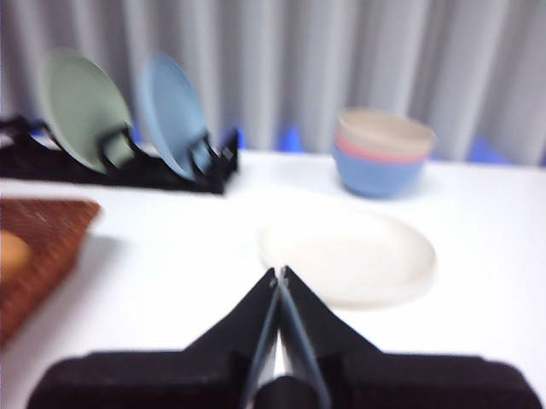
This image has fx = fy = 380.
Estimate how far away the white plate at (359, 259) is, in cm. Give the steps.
Physical span: about 18.8 cm
Edges: (263, 259), (435, 259)
Span in pixels = 435 - 263 = 172 px
Depth = focal length * physical span / span in pixels = 380 * 18.8 / 172 = 41.5 cm
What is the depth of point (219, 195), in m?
0.60
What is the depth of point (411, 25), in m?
0.68
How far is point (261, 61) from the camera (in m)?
0.72
